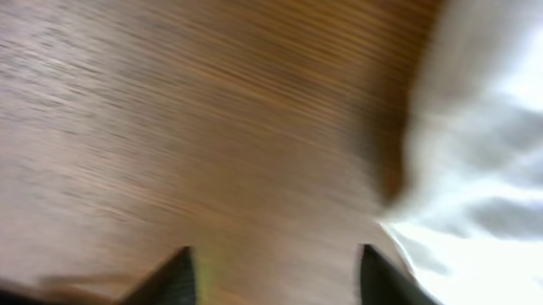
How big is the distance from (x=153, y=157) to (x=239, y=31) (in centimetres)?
6.4

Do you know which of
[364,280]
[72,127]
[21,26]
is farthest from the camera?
[72,127]

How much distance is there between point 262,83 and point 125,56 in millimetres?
46

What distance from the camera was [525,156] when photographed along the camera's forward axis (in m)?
0.110

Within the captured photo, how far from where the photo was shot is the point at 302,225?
5.78 inches

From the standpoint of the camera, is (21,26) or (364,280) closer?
(364,280)

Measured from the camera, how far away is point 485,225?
131mm

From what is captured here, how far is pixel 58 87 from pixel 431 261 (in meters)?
0.165

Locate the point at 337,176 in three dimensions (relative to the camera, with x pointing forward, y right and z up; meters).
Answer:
(0.128, 0.025, -0.009)

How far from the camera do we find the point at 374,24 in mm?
93

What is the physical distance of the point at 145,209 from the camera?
0.156 m

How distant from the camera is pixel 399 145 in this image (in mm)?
115

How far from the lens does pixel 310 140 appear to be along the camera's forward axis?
120 mm

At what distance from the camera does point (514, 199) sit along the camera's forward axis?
12.1 cm

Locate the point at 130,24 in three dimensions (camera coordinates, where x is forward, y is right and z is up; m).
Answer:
(0.104, -0.043, 0.039)

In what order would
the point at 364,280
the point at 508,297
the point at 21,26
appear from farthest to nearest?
1. the point at 508,297
2. the point at 21,26
3. the point at 364,280

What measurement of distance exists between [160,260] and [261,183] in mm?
82

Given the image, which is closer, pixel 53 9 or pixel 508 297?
pixel 53 9

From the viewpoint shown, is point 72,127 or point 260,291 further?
point 260,291

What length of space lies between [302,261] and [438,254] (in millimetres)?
60

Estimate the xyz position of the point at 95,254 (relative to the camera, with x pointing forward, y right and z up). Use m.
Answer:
(0.185, -0.094, -0.055)

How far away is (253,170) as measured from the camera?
0.432 ft

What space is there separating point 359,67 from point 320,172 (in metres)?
0.043
